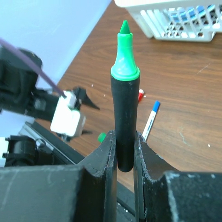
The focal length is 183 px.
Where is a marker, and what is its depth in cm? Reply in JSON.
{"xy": [124, 107], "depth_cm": 10.5}
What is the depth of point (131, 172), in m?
0.426
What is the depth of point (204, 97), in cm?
41.3
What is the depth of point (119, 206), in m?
0.404
